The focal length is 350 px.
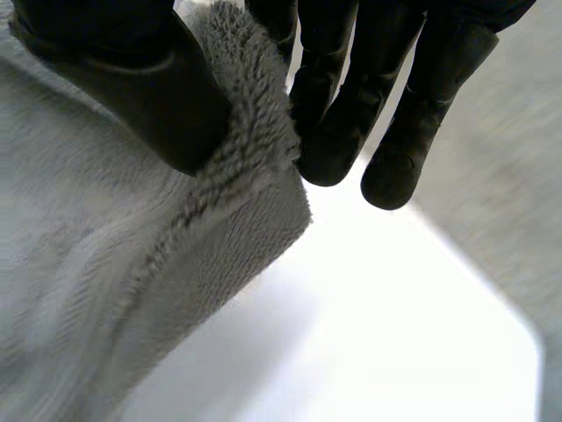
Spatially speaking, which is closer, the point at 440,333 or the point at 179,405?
the point at 179,405

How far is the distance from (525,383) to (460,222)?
0.26 meters

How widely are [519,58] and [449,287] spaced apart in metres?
0.36

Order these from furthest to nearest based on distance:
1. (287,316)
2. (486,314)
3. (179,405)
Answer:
1. (486,314)
2. (287,316)
3. (179,405)

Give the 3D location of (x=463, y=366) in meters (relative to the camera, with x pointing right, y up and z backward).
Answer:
(0.244, -0.208, -0.451)

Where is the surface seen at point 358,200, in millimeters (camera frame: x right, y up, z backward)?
(134, 12, -574)

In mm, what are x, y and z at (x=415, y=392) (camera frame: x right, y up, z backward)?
(154, -206, -384)

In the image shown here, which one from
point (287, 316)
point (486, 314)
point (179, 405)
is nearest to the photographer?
point (179, 405)

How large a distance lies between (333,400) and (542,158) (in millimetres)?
479

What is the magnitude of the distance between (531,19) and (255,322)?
55.5 centimetres

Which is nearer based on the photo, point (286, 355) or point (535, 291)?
point (286, 355)

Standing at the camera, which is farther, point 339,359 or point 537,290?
point 537,290

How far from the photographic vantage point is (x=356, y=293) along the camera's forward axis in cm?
43.6

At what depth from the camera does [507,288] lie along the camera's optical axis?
2.000 feet

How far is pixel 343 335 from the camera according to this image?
383mm

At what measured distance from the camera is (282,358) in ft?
1.08

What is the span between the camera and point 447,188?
0.62 meters

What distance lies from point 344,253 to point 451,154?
293 mm

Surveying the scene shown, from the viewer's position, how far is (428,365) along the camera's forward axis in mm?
419

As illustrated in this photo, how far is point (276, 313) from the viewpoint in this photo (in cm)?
35.9

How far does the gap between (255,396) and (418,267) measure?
0.35 m

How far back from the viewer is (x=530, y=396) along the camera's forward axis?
0.49m

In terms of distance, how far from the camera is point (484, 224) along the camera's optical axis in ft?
1.98
